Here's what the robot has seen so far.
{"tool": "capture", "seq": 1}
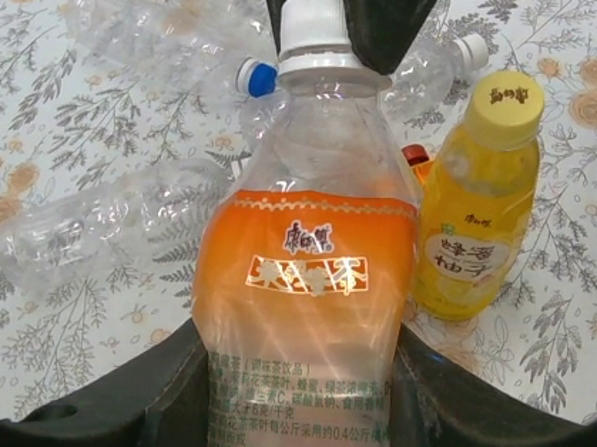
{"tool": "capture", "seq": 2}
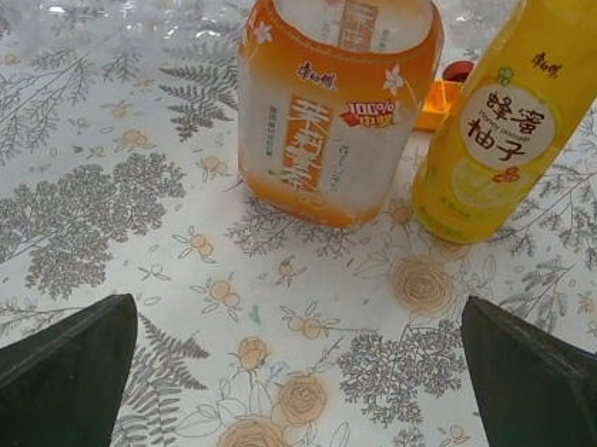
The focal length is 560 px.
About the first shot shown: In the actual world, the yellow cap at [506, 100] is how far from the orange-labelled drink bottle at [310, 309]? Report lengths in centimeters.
16.6
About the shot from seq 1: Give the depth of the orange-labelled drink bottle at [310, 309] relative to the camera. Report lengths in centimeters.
10.4
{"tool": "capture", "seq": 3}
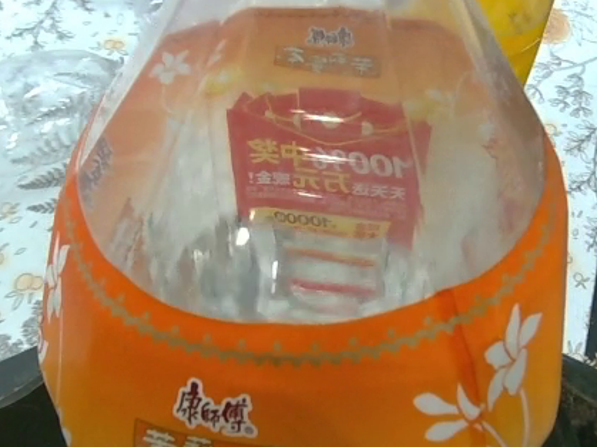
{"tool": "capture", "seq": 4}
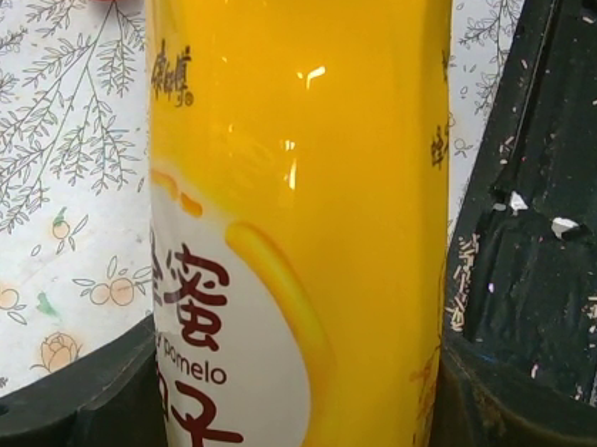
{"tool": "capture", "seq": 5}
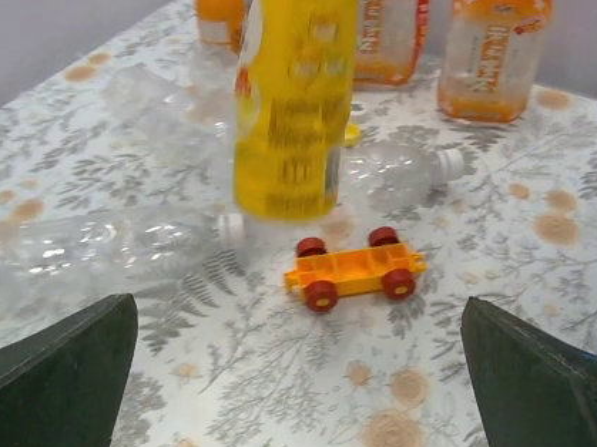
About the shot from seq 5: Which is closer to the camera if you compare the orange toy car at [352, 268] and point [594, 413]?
point [594, 413]
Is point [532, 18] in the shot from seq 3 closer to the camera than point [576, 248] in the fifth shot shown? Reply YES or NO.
YES.
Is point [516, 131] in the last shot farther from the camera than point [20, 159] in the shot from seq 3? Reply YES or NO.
YES.
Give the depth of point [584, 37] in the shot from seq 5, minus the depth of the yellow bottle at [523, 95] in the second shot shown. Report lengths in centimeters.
40.9
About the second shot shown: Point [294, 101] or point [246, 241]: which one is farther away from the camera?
point [246, 241]
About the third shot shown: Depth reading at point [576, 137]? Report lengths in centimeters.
38.2
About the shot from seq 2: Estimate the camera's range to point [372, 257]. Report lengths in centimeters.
36.4
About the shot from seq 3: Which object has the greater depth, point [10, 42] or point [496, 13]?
point [10, 42]
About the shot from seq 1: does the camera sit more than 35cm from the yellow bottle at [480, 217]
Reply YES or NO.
NO.
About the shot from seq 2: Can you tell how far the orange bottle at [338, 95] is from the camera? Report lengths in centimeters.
25.7
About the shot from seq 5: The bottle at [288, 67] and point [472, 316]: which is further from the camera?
bottle at [288, 67]
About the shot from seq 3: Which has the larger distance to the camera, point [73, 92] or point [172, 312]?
point [73, 92]
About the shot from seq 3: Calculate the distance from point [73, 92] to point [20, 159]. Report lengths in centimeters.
6.0
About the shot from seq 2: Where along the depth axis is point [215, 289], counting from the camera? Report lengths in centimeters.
34.3
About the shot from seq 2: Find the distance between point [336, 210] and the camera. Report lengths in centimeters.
33.9
